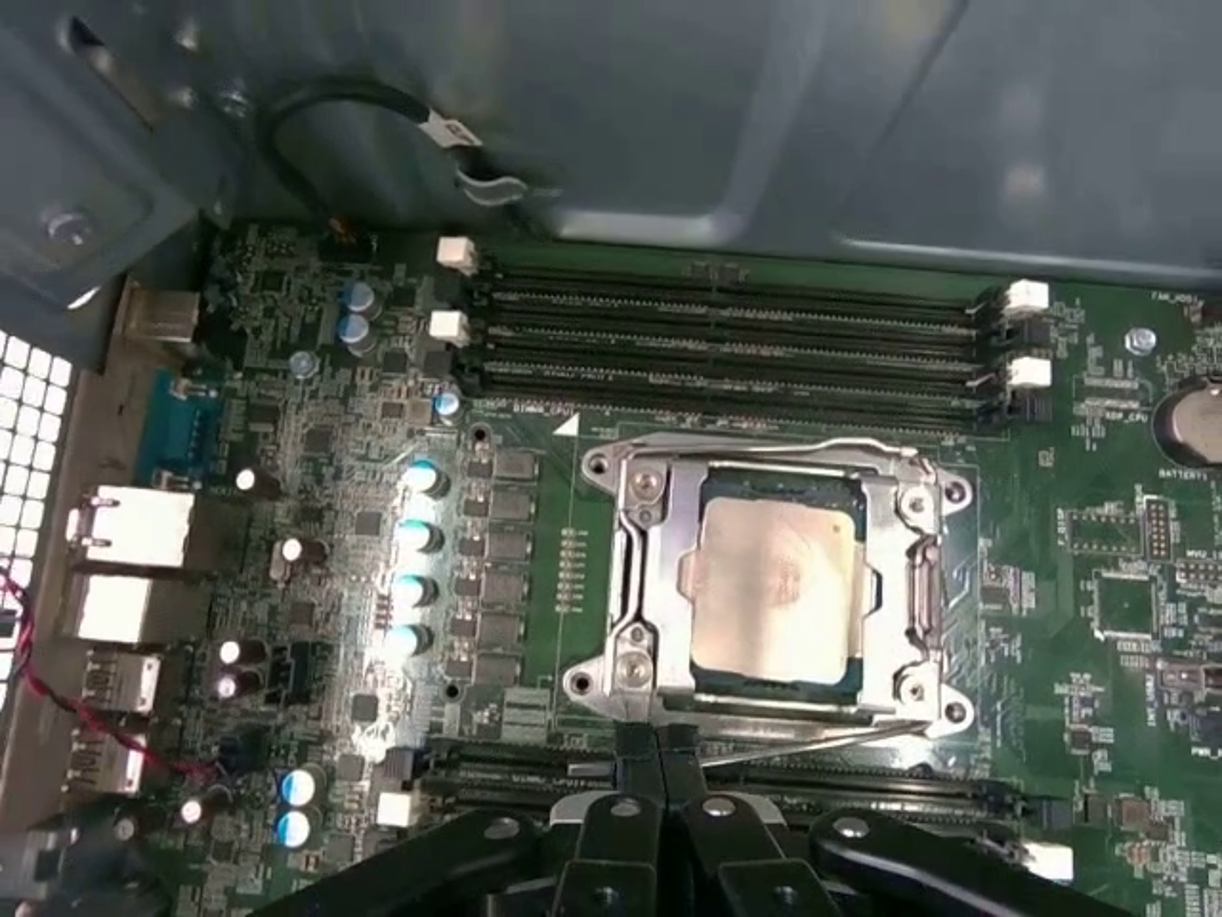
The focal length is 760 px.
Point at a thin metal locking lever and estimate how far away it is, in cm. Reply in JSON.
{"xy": [823, 744], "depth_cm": 18.6}
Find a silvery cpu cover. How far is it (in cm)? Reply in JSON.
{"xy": [648, 575], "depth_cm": 18.9}
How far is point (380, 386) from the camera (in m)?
0.204
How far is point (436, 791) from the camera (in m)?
0.177
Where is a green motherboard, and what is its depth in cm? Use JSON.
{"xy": [1127, 575], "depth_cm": 19.6}
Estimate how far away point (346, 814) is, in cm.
18.4
